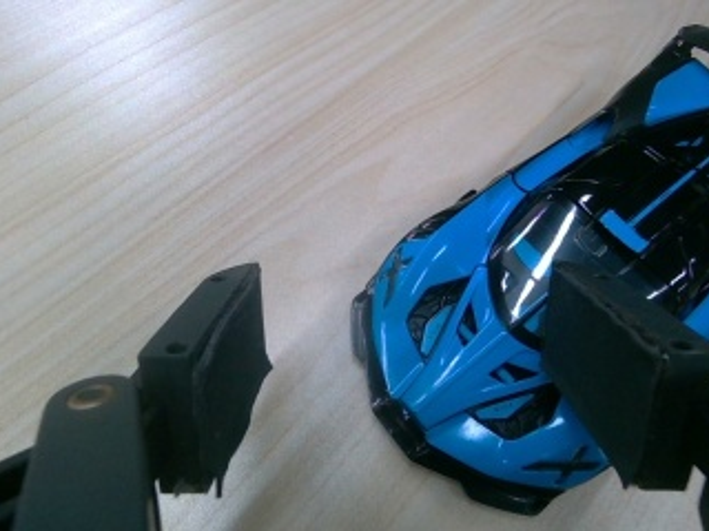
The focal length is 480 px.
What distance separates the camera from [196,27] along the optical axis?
0.598 ft

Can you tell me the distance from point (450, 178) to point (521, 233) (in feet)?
0.147

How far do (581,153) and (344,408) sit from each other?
3.61 inches

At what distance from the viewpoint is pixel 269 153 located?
156 mm

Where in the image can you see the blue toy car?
[599, 266]

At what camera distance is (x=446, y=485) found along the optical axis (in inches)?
4.46

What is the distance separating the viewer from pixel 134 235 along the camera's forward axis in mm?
140

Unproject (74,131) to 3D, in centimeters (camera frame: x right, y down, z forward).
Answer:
(-9.2, -4.4, 15.6)

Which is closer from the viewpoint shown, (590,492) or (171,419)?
(171,419)

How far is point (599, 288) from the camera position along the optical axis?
0.079 metres

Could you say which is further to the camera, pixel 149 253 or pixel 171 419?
pixel 149 253

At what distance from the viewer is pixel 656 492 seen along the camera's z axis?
114mm

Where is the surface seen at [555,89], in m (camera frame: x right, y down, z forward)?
(0.074, -0.065, 0.176)

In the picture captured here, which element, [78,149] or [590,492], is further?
[78,149]

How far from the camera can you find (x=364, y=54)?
180 millimetres

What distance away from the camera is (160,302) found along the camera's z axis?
13.1cm

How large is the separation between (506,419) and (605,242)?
46 millimetres

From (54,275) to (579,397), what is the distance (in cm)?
13.4
